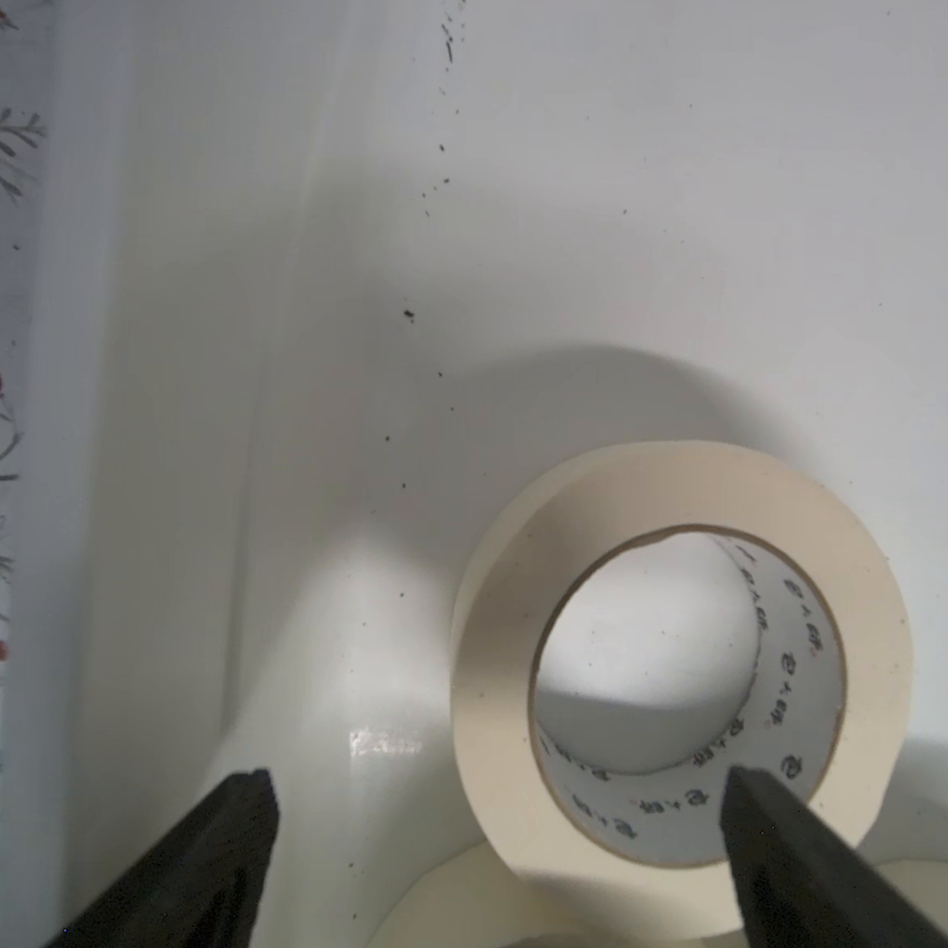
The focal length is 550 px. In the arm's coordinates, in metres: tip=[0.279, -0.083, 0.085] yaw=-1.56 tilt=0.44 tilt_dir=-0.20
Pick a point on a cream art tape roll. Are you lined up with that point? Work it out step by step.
Cream art tape roll: pixel (615, 840)
Where the gripper would land: (476, 706)
Error right in the picture ≈ 0.036 m
Error up in the picture ≈ -0.036 m
Picture right, in the arm's axes = (cos(yaw), sin(yaw)) = (cos(-1.56), sin(-1.56)) = (0.011, -1.000)
Picture up, in the arm's axes = (-sin(yaw), cos(yaw)) = (1.000, 0.011)
Move = error right × picture right + error up × picture up = 0.036 × (0.011, -1.000) + (-0.036) × (1.000, 0.011) = (-0.036, -0.036) m
Target = tip + move = (0.279, -0.083) + (-0.036, -0.036) = (0.243, -0.119) m
Length of the move = √((-0.036)² + (-0.036)²) = 0.051 m
Lined up (within 0.02 m)? 0.051 ≥ 0.02, so no
